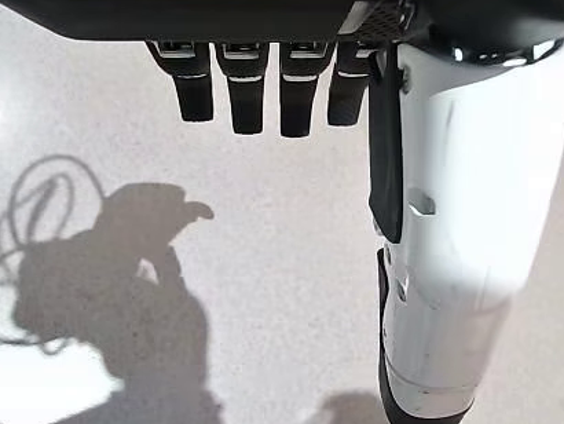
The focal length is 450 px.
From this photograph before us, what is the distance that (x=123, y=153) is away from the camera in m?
0.510

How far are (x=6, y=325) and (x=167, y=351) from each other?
0.153 m

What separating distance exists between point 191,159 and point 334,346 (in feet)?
0.933

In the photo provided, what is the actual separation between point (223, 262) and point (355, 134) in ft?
0.925

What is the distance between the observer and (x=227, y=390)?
0.492 meters

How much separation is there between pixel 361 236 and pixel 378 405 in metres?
0.202

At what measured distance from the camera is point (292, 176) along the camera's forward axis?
59.3cm

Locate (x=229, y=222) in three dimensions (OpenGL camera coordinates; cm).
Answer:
(-6.5, -1.2, -54.1)

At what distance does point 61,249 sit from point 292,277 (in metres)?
0.260

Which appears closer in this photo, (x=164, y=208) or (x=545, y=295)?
(x=164, y=208)

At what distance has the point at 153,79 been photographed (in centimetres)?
55.0

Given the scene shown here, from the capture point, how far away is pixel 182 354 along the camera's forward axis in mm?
483

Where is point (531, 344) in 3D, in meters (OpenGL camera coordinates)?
(0.368, -0.193, -0.688)

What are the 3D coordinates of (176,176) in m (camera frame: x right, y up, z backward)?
(-0.127, 0.042, -0.529)

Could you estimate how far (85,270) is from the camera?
46.4cm

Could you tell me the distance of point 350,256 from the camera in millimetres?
595

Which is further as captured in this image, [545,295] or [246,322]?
[545,295]

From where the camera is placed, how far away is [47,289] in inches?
17.59

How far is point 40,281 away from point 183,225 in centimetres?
15.3

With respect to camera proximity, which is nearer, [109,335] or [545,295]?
[109,335]

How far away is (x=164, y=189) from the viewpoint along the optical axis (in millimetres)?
519
